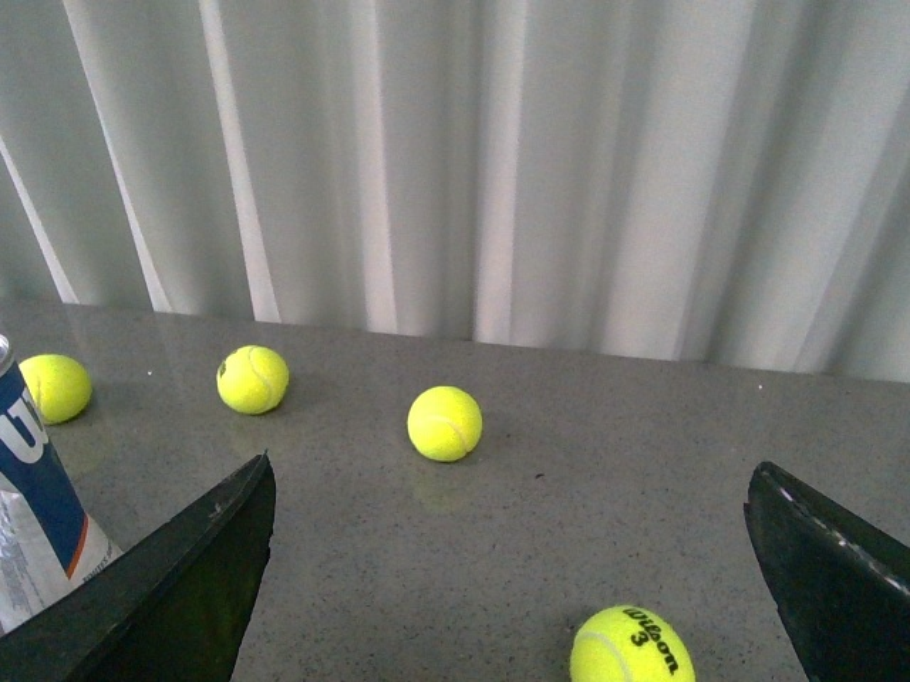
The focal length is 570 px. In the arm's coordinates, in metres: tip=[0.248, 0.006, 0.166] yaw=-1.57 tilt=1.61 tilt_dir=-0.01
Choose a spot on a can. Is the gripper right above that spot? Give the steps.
Can: at (36, 485)
Where the gripper would land: below the image
Error right in the image ≈ -0.212 m
Error up in the image ≈ 0.130 m
Image right, in the arm's axes = (cos(yaw), sin(yaw)) = (cos(-1.57), sin(-1.57)) = (0.001, -1.000)
Image up, in the arm's axes = (-sin(yaw), cos(yaw)) = (1.000, 0.001)
Move = error right × image right + error up × image up = -0.212 × (0.001, -1.000) + 0.130 × (1.000, 0.001) = (0.130, 0.212) m
Target = tip + move = (0.248, 0.006) + (0.130, 0.212) = (0.378, 0.218) m
Length of the move = √(0.130² + 0.212²) = 0.249 m
Lined up (within 0.02 m)? 0.249 ≥ 0.02, so no
